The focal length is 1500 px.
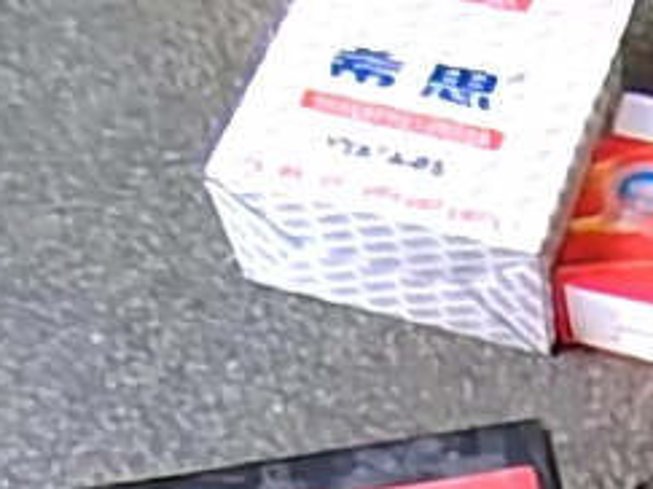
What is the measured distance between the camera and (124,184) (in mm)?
782

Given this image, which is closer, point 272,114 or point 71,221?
point 272,114

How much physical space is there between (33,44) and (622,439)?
1.295 ft

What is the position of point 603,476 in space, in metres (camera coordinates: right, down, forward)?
(0.121, 0.102, 0.648)

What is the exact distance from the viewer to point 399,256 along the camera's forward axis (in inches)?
26.07

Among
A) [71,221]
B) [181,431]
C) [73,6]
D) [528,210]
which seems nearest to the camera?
[528,210]

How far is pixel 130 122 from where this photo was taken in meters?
0.805

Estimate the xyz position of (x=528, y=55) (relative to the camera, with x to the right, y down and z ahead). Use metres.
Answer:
(0.090, -0.084, 0.666)

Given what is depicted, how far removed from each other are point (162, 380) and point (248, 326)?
0.047 metres

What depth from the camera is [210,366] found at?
2.348ft

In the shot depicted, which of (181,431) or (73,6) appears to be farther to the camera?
(73,6)

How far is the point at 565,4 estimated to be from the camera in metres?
0.680

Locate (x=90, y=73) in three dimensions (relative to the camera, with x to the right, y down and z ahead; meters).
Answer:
(-0.125, -0.091, 0.825)

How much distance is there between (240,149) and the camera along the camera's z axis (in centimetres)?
66.5

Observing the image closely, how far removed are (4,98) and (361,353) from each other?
258mm

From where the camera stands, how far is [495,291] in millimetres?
653

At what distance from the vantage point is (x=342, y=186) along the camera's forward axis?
0.649m

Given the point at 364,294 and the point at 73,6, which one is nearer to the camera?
the point at 364,294

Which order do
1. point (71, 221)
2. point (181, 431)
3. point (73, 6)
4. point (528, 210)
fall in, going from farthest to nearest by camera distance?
point (73, 6) → point (71, 221) → point (181, 431) → point (528, 210)

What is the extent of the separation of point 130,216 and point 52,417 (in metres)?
0.113

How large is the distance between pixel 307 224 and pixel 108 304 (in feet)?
0.435

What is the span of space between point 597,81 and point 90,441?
0.283m

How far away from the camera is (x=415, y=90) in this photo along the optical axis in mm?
671
